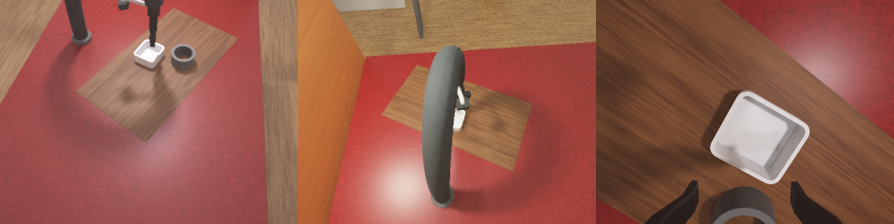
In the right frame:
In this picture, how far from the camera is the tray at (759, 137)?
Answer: Roughly 26.6 centimeters.
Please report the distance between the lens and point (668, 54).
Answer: Roughly 24.7 centimeters.
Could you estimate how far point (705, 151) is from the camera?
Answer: Roughly 27.4 centimeters.
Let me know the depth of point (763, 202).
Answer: Roughly 26.0 centimeters.
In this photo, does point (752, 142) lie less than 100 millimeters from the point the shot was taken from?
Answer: No.
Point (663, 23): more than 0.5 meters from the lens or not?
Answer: No.
